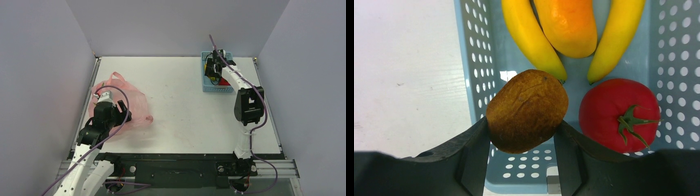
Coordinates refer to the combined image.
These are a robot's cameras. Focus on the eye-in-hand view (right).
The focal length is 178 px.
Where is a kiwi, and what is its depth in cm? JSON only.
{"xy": [527, 110], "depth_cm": 11.4}
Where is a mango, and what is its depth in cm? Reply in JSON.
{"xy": [568, 24], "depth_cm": 17.6}
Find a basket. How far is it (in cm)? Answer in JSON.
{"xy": [476, 61], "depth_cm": 17.6}
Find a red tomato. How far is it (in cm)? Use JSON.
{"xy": [619, 114], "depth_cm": 16.9}
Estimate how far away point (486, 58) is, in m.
0.20
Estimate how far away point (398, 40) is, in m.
0.24
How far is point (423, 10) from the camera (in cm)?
23.5
